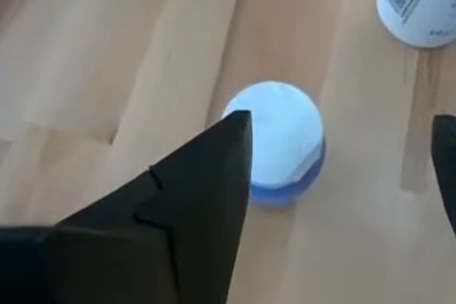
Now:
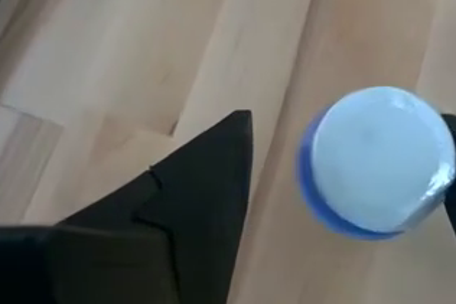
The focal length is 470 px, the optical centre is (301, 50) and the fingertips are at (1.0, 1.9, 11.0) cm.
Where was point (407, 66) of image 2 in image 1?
[314, 73]
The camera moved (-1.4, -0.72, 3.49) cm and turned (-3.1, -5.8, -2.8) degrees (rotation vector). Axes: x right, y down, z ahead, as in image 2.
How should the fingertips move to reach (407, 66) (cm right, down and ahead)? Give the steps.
In image 1: (314, 73)
Lens distortion: small
Without the rotation = (314, 73) rotated by (3.1, 5.8, 2.8) degrees = (361, 49)
Parallax in x = 361 - 407 = -46 px
Pixels from centre = 361 - 301 = 60 px
Depth = (focal length · move right - pixels from centre · move ahead) / parallax = (470 · (-1.4) - 60 · 3.49) / (-46) = (-658 - 209.4) / (-46) = -867.4 / (-46) = 18.9 cm
Right of the camera = (x - centre x) · depth / focal length = (407 - 301) · 18.9 / 470 = 4.3 cm
Down from the camera = (y - centre y) · depth / focal length = (66 - 50) · 18.9 / 470 = 0.6 cm
From the fingertips = (right, down, depth) - fingertips = (4.3, 0.6, 18.9) - (1.0, 1.9, 11.0) = (3.3, -1.3, 7.9) cm
If I closed now, would that point be between the fingertips? no
